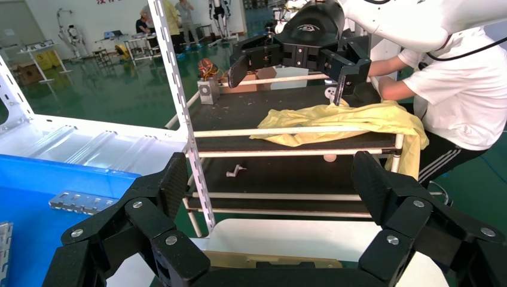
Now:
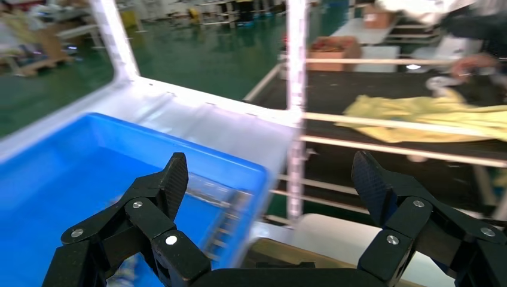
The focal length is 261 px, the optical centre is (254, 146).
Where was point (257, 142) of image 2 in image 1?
[152, 158]
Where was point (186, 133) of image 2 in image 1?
[84, 159]
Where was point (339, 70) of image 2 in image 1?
[255, 90]
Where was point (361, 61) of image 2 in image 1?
[271, 80]
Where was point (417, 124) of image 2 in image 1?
[312, 127]
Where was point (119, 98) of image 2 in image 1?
[14, 136]
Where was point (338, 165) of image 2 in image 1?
[266, 175]
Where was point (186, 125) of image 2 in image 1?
[84, 153]
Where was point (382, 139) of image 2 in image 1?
[288, 144]
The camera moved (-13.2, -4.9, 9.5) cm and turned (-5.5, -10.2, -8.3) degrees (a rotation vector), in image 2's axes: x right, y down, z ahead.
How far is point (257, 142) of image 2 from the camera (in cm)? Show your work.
Match in image 1: (152, 158)
Lens distortion: small
Corrected for the turn = (152, 158) rotated by (5.5, 10.2, 8.3) degrees = (203, 122)
Shift in x = 203 - 257 = -54 px
Pixels from centre = 203 - 254 = -51 px
Depth = (focal length * move right - pixels from centre * move ahead) / shift = (261 * (-13.2) - (-51) * 9.5) / (-54) = (-3445.2 - (-484.5)) / (-54) = -2960.7 / (-54) = 54.8 cm
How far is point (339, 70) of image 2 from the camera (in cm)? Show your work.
Match in image 1: (255, 90)
Lens distortion: small
Corrected for the turn = (255, 90) rotated by (5.5, 10.2, 8.3) degrees = (313, 66)
Shift in x = 313 - 339 = -26 px
Pixels from centre = 313 - 254 = 59 px
Depth = (focal length * move right - pixels from centre * move ahead) / shift = (261 * (-13.2) - 59 * 9.5) / (-26) = (-3445.2 - 560.5) / (-26) = -4005.7 / (-26) = 154.1 cm
